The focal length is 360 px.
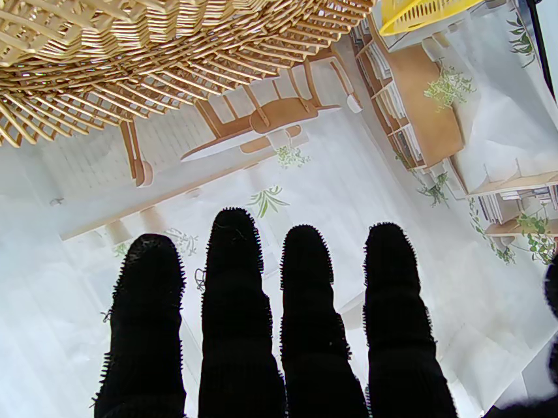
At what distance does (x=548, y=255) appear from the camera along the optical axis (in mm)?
1117

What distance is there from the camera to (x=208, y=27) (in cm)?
35.3

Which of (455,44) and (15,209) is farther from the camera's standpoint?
(455,44)

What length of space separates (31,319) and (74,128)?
0.411 metres

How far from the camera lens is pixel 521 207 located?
1.122m

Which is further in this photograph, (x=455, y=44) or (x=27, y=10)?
(x=455, y=44)

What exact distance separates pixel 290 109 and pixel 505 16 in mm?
912

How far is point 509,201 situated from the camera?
3.658 feet

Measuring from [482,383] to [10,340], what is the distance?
1.059m

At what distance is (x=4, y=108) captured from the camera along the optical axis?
0.286m

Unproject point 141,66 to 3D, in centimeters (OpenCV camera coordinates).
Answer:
(-12.8, -13.4, 35.6)

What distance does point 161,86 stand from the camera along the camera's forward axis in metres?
0.373

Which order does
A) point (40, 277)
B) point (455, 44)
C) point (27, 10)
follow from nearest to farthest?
1. point (27, 10)
2. point (40, 277)
3. point (455, 44)

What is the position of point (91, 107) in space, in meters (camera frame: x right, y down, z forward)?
(-0.167, -0.091, 0.345)

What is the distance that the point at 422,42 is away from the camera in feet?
3.420

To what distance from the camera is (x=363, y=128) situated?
0.911m

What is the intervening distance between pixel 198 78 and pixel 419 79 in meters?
0.851

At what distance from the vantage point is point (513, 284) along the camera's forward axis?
1045 mm

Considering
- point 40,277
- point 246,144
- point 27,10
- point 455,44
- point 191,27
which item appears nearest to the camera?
point 27,10

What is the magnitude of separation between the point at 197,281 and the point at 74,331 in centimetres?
20.2

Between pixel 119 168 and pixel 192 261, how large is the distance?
0.210m

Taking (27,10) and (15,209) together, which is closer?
(27,10)

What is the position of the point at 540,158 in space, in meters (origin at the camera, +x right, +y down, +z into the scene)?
(0.866, -0.167, 1.088)
